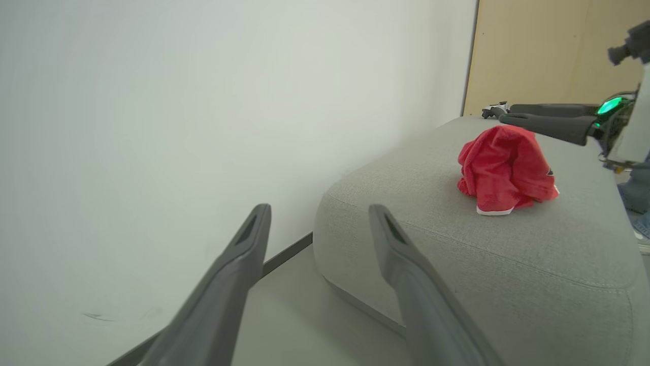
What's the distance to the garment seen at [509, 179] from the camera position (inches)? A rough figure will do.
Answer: 15 in
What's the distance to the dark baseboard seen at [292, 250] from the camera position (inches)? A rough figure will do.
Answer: 36 in
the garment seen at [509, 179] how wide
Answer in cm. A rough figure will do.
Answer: 14 cm
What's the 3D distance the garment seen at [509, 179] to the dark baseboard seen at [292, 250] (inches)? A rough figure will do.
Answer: 28 in
